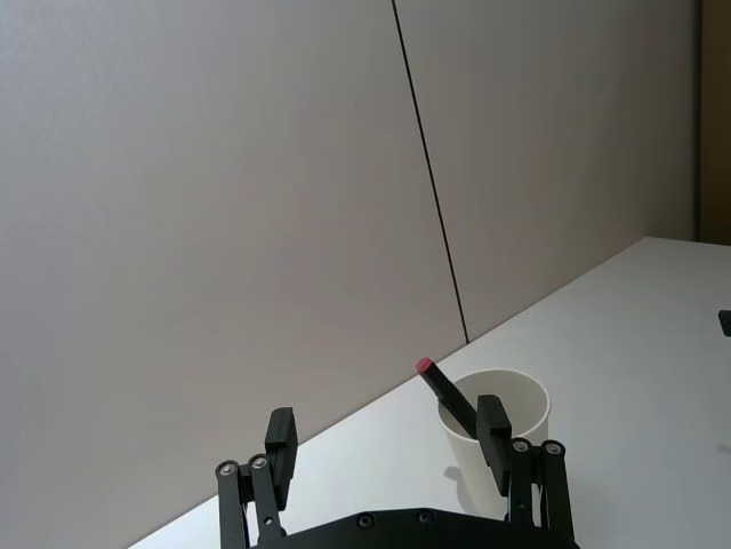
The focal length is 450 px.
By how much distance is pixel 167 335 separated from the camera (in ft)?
1.45

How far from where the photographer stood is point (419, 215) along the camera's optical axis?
564 millimetres

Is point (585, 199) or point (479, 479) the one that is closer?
point (479, 479)

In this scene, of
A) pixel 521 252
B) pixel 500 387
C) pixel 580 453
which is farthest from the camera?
pixel 521 252

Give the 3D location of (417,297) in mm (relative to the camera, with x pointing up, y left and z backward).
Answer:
(-39, -66, -589)

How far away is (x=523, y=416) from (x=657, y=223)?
24.76 inches

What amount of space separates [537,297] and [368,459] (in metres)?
0.38

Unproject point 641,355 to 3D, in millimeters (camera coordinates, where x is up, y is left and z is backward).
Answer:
(-104, -326, -531)

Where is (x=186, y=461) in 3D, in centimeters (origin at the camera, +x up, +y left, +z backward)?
(-20.7, 19.3, -47.8)

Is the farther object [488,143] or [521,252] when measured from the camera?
[521,252]

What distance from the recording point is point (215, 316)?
0.46 m

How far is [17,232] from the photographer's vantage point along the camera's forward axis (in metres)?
0.37

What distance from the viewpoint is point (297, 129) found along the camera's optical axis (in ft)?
1.53

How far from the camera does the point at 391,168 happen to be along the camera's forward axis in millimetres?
530

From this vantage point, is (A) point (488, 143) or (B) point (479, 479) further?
(A) point (488, 143)

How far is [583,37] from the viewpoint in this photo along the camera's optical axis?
2.061ft

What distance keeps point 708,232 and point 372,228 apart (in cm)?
72.5

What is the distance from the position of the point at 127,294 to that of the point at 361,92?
31.5 cm

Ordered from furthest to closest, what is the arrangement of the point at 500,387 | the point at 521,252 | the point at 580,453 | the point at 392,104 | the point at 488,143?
1. the point at 521,252
2. the point at 488,143
3. the point at 392,104
4. the point at 580,453
5. the point at 500,387

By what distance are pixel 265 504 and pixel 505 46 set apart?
0.59 metres

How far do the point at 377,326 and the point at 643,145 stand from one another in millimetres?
560

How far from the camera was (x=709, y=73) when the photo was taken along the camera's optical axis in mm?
747

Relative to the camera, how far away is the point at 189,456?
1.569 ft
